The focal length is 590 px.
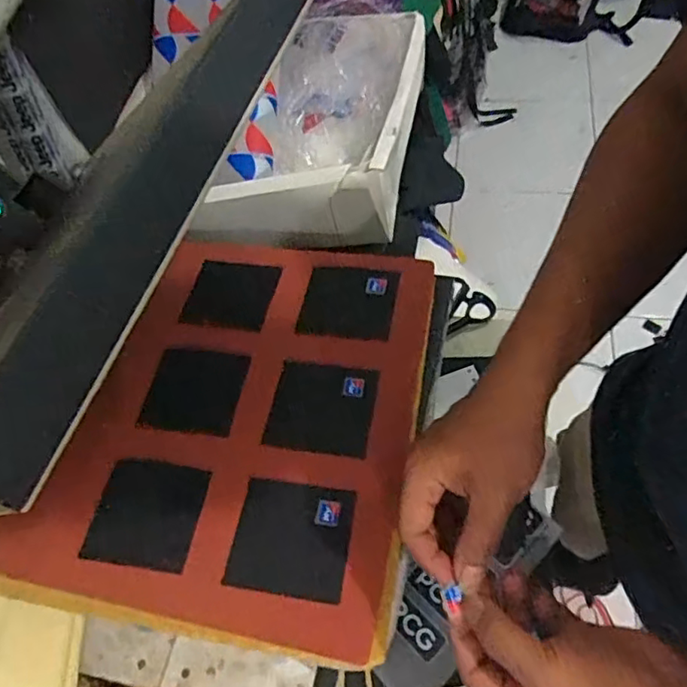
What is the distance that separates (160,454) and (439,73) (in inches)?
51.50

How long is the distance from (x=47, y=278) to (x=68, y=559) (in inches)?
14.84

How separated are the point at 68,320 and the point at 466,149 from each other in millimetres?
1303

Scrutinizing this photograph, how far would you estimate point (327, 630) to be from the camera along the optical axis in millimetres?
472

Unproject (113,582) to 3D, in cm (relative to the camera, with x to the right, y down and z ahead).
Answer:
(-19.6, 20.2, 51.7)

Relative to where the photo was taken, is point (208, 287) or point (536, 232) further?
point (536, 232)

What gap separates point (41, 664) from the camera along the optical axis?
57.8 centimetres

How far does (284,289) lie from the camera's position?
2.127 feet

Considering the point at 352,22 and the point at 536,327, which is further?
the point at 352,22

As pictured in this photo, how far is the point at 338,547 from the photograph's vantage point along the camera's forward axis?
1.637 ft

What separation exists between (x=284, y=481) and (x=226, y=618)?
0.12 metres

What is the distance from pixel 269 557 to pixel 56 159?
588mm

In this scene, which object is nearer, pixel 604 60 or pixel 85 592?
pixel 85 592

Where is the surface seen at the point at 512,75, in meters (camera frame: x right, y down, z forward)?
(0.555, -0.881, 1.864)

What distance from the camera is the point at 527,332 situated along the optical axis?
0.38 m

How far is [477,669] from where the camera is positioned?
35.7 cm

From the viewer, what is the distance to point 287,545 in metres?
0.51

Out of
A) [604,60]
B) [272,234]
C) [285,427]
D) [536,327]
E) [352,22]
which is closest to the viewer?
[536,327]

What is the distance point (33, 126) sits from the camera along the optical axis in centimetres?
71.4

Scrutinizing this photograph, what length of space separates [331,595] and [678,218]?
376mm

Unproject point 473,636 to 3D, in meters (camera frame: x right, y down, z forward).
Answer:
(0.078, 0.174, 0.362)

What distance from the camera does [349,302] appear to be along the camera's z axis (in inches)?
24.74

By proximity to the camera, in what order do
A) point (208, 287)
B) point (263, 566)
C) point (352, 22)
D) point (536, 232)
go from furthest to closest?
point (536, 232)
point (352, 22)
point (208, 287)
point (263, 566)
